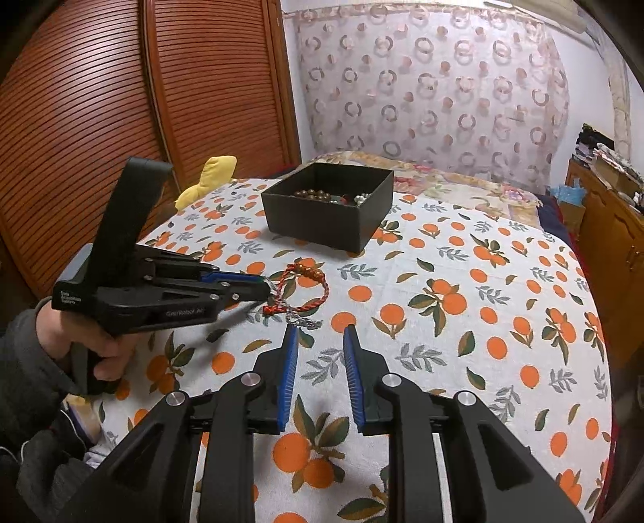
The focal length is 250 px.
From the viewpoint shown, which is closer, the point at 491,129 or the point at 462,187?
the point at 462,187

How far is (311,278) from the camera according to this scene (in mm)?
246

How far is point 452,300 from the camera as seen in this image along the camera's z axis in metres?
0.204

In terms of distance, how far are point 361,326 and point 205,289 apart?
12.4 cm

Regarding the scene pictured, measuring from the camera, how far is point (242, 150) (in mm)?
1045

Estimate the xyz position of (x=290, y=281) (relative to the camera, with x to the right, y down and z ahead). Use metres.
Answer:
(-0.030, 0.010, 0.246)

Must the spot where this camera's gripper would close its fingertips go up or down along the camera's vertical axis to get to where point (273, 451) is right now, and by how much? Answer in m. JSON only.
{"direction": "down", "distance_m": 0.079}

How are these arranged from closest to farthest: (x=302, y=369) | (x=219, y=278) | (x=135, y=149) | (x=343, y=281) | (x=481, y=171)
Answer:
(x=302, y=369)
(x=219, y=278)
(x=343, y=281)
(x=135, y=149)
(x=481, y=171)

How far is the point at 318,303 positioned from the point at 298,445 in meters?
0.124

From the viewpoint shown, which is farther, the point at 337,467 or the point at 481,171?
the point at 481,171

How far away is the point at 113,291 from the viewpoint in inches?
4.18

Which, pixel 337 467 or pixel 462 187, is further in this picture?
pixel 462 187

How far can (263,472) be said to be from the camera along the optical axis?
0.114 m

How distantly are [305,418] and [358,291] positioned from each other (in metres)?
0.124

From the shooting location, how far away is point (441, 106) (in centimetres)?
146.2

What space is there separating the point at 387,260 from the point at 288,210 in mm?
124

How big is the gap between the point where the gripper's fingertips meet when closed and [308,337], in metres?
0.068

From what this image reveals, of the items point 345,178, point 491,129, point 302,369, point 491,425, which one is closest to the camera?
point 491,425

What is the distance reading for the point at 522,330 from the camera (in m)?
0.164

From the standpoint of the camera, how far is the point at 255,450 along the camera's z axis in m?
0.126

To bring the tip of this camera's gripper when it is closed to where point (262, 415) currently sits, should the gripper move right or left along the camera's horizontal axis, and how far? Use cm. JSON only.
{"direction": "left", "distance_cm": 1.9}

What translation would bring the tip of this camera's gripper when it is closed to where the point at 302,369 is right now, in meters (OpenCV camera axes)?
(-0.014, 0.036, 0.043)

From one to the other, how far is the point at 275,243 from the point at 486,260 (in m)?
0.254

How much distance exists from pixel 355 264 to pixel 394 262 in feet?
0.136

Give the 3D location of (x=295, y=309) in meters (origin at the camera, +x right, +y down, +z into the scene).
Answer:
(-0.022, 0.034, 0.218)

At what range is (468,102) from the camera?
4.338 feet

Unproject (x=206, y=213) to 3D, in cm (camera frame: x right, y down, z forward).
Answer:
(-20.5, -10.5, 40.5)
